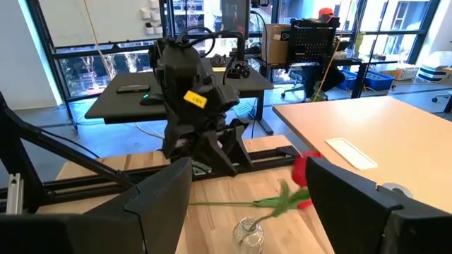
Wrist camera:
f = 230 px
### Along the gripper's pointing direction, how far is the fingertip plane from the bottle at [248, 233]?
About 225 millimetres.

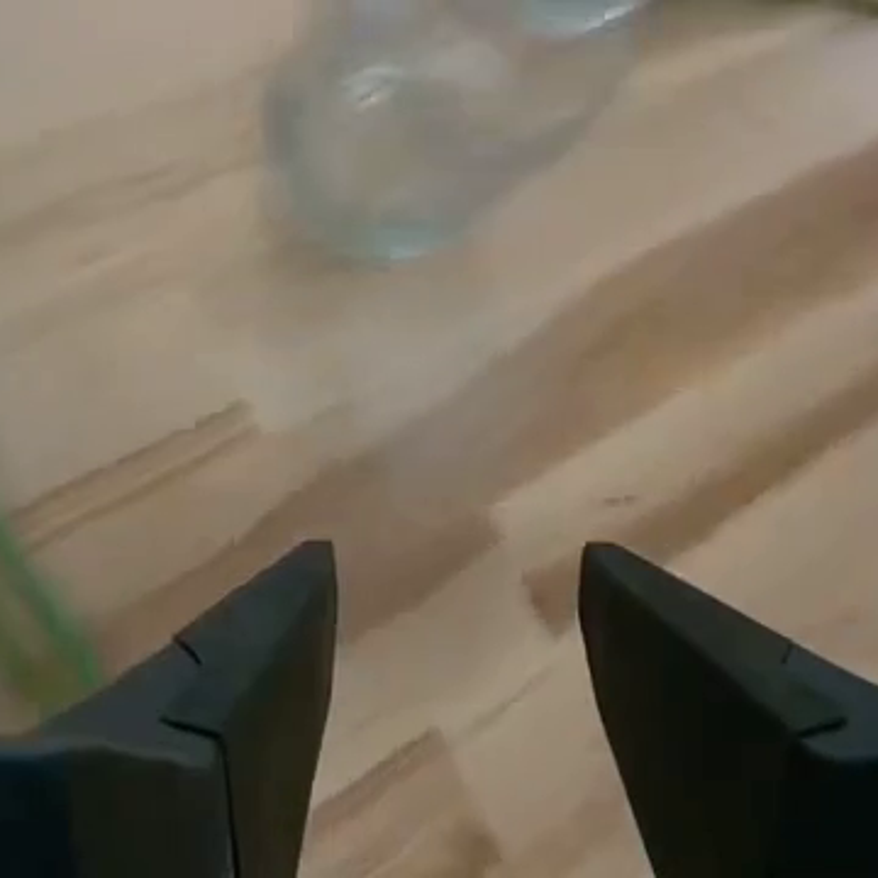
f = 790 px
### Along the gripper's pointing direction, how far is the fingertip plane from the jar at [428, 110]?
About 156 millimetres.

